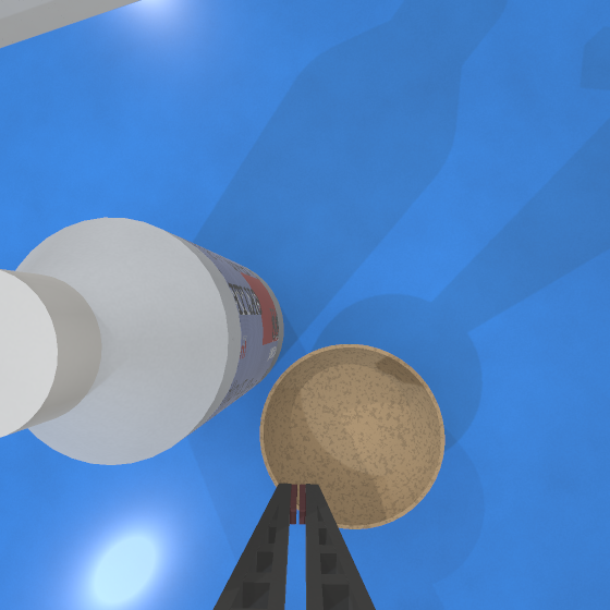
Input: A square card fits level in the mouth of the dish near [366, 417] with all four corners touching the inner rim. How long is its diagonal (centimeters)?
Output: About 7.1 cm
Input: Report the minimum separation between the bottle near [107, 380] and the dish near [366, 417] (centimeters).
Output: About 0.6 cm
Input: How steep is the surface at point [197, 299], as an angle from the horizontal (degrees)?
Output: About 53 deg
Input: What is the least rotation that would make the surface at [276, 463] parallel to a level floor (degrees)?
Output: About 70 deg
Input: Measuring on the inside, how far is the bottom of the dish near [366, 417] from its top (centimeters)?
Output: About 1.9 cm
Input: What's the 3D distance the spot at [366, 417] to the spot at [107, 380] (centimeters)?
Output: About 12.7 cm
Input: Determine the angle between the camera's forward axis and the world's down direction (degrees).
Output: About 6 deg
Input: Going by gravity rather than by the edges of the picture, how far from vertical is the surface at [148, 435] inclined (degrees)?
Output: About 37 deg
